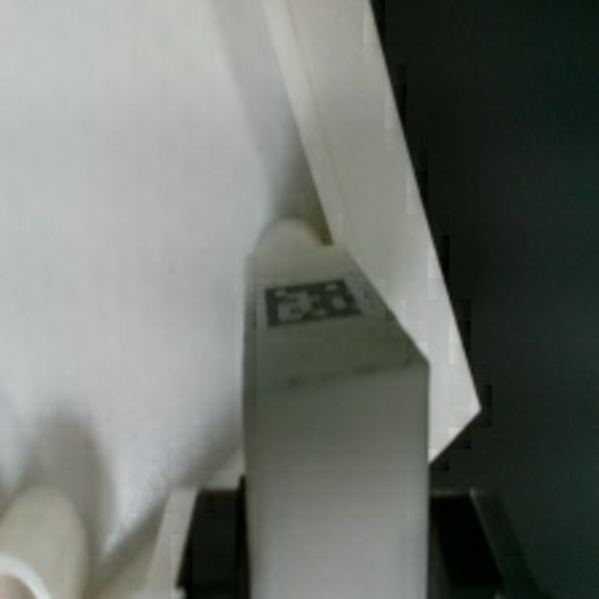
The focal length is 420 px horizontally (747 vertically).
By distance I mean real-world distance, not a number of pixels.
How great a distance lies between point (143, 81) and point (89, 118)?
20 millimetres

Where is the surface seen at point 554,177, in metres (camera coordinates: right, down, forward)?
(0.094, -0.025, 0.160)

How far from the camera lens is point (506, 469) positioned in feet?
0.58

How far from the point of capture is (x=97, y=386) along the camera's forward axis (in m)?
0.16

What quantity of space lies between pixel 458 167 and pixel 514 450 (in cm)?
7.2

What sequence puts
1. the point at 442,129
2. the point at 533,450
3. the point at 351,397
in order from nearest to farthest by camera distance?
1. the point at 351,397
2. the point at 442,129
3. the point at 533,450

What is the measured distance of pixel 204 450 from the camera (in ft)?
0.55

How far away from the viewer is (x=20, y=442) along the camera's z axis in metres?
0.16

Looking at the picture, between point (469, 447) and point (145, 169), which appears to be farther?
point (469, 447)

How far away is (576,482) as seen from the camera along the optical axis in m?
0.18

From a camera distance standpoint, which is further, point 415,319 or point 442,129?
point 442,129

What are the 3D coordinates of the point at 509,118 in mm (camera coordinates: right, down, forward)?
(75, -36, 156)

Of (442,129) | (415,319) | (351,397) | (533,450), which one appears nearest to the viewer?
(351,397)

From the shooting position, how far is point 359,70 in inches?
4.79

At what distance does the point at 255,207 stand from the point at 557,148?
0.11m

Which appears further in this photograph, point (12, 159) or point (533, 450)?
point (533, 450)

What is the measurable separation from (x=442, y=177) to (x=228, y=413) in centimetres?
9.6

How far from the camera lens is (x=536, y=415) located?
0.17 metres

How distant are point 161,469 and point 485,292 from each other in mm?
133

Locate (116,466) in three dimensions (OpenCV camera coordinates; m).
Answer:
(-0.073, 0.038, 0.166)

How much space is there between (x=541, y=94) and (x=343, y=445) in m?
0.13

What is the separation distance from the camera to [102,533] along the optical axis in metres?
0.17

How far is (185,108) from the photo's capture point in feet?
0.48
